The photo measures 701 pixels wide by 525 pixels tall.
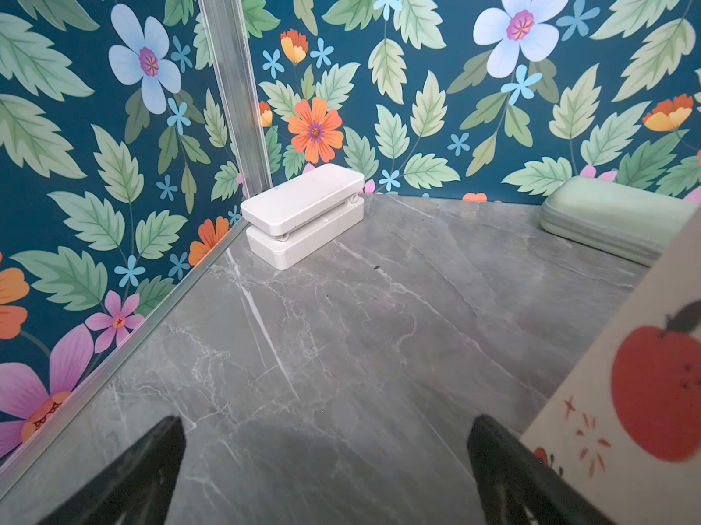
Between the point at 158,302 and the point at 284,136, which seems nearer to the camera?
the point at 158,302

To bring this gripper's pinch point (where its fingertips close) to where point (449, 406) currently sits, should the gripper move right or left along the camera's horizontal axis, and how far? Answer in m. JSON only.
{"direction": "right", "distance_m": 0.072}

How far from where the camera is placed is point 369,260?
0.32m

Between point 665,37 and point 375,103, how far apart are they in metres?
0.29

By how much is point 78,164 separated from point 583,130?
0.54 meters

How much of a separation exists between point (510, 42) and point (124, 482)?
0.46 metres

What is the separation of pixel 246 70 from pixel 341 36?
0.460 ft

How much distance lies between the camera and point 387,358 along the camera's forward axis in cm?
22.4

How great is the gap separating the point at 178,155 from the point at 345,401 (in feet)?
1.09

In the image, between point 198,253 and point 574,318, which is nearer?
point 574,318

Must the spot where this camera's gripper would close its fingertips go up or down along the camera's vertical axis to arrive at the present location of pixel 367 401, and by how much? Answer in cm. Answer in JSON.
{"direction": "down", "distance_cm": 3.6}

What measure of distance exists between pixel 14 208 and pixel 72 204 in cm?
4.1

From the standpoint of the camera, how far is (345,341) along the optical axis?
9.28 inches

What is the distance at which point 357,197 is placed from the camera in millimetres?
358

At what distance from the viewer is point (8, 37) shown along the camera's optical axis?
7.65 inches

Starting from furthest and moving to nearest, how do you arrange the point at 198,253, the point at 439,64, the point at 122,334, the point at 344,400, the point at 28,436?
1. the point at 198,253
2. the point at 439,64
3. the point at 122,334
4. the point at 28,436
5. the point at 344,400

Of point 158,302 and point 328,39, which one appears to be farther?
point 328,39

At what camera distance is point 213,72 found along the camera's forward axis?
39.2 cm

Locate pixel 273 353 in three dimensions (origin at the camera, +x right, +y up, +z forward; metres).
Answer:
(-0.062, -0.068, 0.227)

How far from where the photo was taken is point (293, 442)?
179mm

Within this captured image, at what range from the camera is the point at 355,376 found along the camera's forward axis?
0.21 m

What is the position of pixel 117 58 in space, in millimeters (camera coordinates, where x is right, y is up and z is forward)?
(-224, 183, 269)

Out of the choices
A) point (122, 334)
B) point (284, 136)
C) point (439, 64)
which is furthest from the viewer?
point (284, 136)

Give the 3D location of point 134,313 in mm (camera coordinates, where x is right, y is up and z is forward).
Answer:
(-240, -53, 309)

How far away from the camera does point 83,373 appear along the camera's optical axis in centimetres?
26.2

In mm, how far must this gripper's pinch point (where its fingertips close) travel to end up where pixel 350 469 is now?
96

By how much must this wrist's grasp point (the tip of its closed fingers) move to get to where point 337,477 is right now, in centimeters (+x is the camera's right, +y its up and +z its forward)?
(0.0, -6.2, 7.2)
